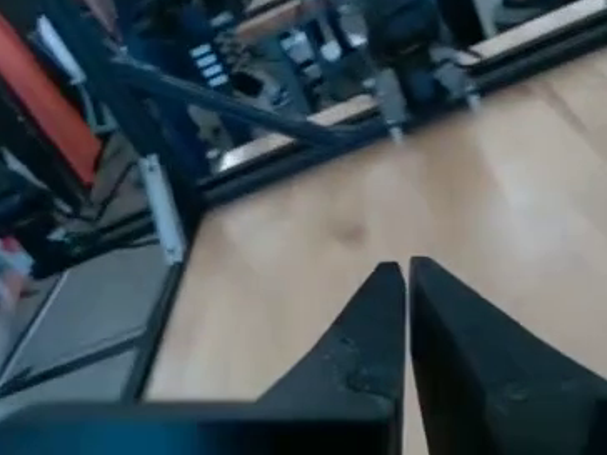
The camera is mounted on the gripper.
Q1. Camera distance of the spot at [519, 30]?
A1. 76.1 cm.

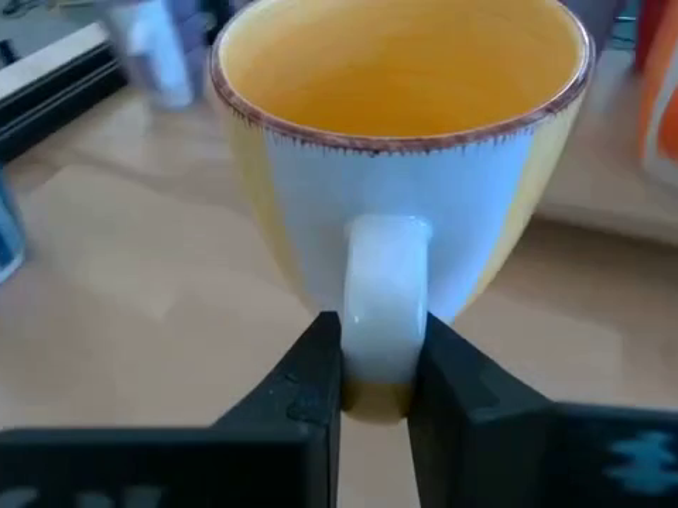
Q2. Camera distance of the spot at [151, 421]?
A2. 22.3 cm.

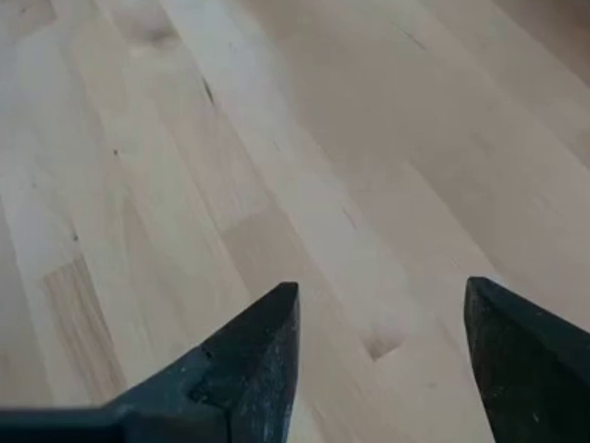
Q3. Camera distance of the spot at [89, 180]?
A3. 40.1 cm.

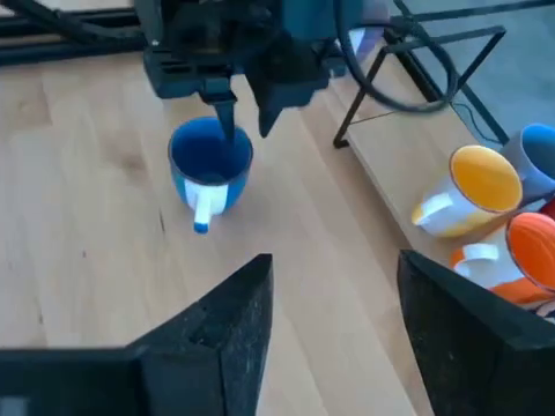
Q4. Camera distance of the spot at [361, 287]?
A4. 46.4 cm.

